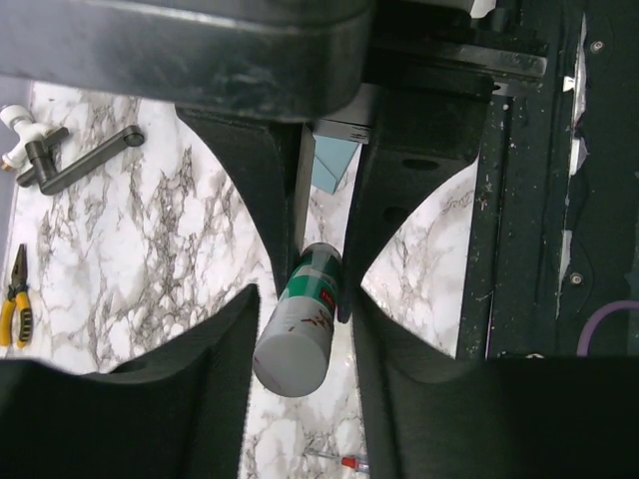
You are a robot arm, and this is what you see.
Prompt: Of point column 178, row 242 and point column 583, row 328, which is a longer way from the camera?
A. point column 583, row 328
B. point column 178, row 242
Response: B

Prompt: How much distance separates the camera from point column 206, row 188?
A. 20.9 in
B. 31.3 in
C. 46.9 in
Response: A

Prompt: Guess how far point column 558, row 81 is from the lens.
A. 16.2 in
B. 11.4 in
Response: A

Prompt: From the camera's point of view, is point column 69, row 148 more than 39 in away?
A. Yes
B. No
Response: B

